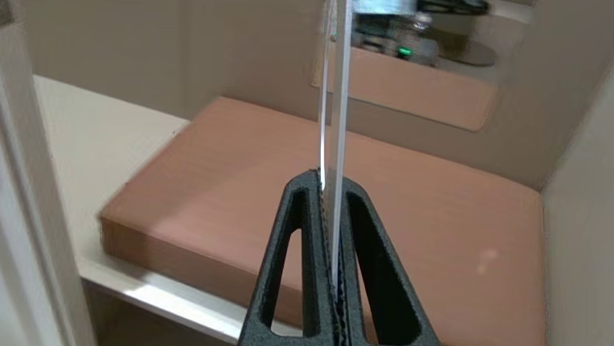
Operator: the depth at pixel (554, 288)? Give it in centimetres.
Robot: approximately 76 centimetres
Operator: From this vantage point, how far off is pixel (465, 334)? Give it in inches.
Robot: approximately 26 inches
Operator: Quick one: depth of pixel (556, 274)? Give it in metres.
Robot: approximately 0.76 metres
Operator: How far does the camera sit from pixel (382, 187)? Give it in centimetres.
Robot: approximately 91 centimetres
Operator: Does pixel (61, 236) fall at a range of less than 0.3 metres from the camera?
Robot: no
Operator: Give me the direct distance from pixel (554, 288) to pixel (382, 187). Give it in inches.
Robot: approximately 12 inches
